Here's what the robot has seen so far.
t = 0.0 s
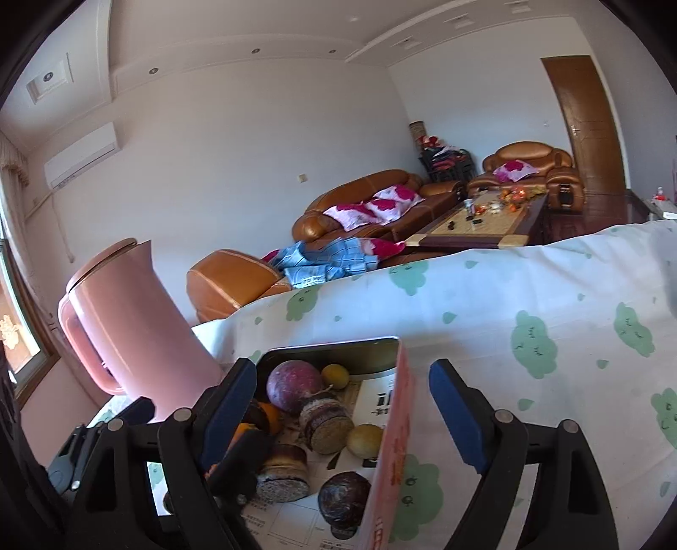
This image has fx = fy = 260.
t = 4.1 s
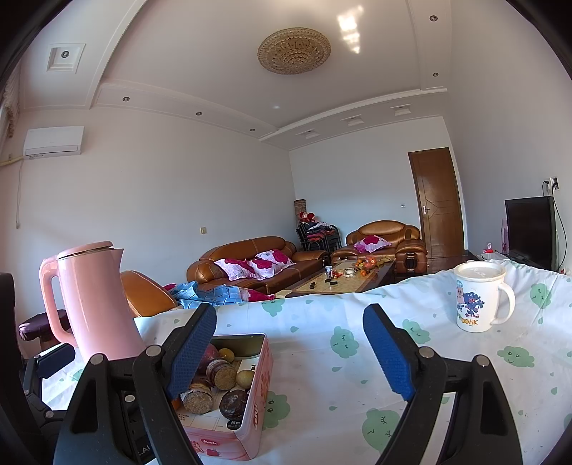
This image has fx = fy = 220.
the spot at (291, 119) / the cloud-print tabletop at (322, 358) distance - 4.06 m
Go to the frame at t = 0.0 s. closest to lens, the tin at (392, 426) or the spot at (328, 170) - The tin at (392, 426)
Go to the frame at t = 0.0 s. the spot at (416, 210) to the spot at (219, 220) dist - 1.98 m
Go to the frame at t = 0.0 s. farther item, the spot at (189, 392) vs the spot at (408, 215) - The spot at (408, 215)
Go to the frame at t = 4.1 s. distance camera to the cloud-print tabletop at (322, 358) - 0.30 m
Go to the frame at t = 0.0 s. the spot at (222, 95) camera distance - 1.96 m
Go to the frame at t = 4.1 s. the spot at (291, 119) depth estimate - 3.52 m
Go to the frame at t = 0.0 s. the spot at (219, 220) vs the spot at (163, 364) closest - The spot at (163, 364)
